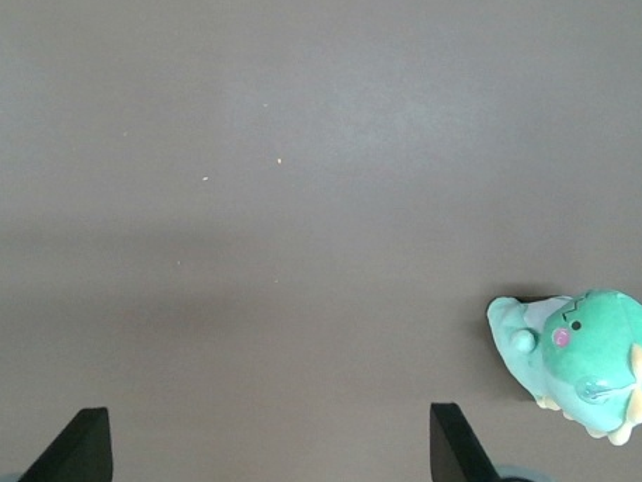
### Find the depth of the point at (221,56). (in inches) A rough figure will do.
22 inches

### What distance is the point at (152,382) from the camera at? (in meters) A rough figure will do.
0.62 meters

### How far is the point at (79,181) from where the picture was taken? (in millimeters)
583 millimeters

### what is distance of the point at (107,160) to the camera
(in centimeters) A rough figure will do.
58 centimeters

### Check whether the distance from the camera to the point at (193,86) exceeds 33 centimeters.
yes

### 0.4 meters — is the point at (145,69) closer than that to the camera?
no

